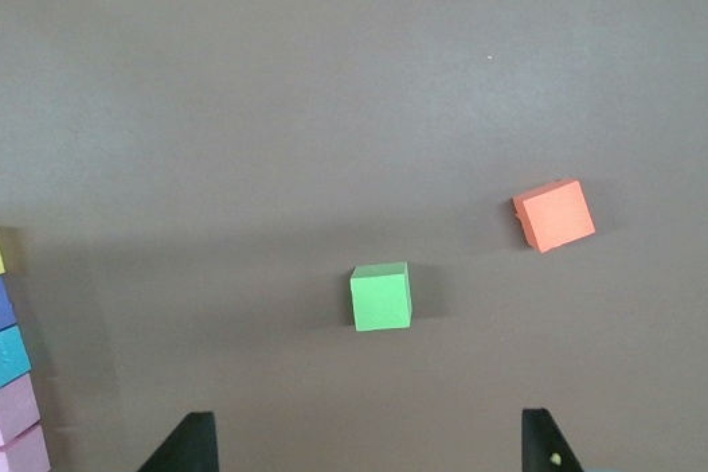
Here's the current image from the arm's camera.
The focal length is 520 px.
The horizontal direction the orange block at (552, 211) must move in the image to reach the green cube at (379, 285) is left.
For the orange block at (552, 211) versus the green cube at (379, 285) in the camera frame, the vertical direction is up.
